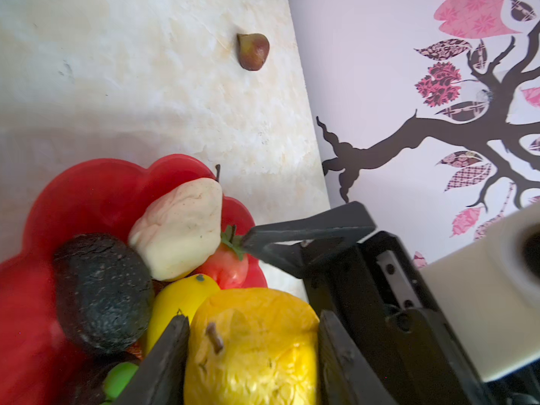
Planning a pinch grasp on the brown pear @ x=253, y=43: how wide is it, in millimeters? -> Approximately 47 mm
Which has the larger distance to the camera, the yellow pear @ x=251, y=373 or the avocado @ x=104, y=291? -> The avocado
